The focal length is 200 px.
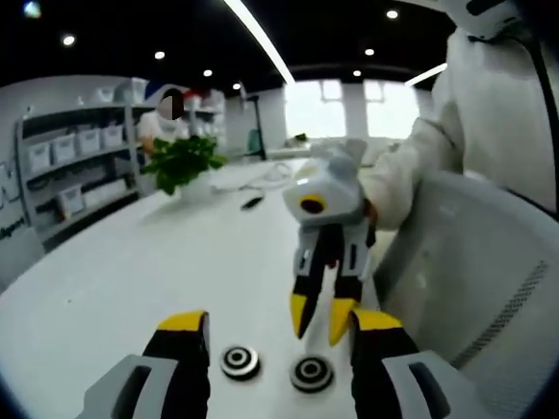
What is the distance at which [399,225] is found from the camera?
0.262 m

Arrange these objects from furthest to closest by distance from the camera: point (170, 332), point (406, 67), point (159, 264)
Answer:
point (406, 67)
point (159, 264)
point (170, 332)

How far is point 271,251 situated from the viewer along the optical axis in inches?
16.08

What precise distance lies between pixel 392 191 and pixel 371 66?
187.31 inches

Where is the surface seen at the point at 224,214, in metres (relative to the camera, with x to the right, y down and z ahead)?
(-0.176, 0.016, 0.642)

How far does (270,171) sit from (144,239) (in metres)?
0.928

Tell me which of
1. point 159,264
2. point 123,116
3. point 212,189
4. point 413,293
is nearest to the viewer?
point 413,293

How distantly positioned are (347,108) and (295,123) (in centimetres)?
137.8

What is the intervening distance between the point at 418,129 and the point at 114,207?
3.041 meters

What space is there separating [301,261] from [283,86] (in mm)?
5470

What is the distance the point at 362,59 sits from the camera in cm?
331.5

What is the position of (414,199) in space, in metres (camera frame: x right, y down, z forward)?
(0.205, -0.017, 0.264)

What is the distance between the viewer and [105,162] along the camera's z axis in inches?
76.55

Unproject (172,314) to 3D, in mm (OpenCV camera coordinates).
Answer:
(-161, 158, 248)

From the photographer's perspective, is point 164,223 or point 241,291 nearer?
point 241,291

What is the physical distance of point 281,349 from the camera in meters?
0.195

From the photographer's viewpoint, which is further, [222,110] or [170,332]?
[222,110]

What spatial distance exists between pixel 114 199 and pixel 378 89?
224.22 inches

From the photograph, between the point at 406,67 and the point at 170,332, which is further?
the point at 406,67

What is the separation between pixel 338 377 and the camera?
0.150 metres

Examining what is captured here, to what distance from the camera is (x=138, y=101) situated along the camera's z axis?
1.921 metres

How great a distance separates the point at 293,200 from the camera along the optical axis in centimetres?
19.6

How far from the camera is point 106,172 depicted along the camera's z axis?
6.503 feet
